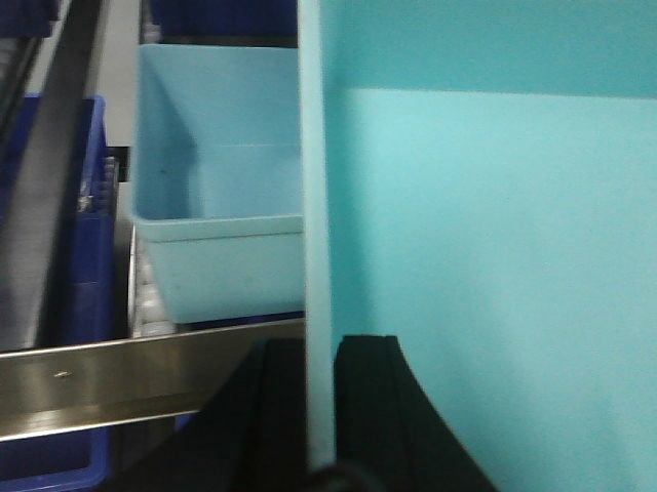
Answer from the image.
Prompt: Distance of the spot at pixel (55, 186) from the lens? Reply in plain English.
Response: The distance between the lens and the spot at pixel (55, 186) is 43.6 cm.

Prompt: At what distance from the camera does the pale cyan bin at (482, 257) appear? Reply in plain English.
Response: The pale cyan bin at (482, 257) lies at roughly 18.1 cm from the camera.

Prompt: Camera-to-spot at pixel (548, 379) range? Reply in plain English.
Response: The spot at pixel (548, 379) is at a depth of 17.1 cm.

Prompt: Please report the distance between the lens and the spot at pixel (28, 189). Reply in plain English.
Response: From the viewpoint of this photo, the spot at pixel (28, 189) is 43.2 cm away.

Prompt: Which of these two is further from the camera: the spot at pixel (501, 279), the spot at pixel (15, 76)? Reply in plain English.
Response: Between the spot at pixel (501, 279) and the spot at pixel (15, 76), the object deeper in the scene is the spot at pixel (15, 76).

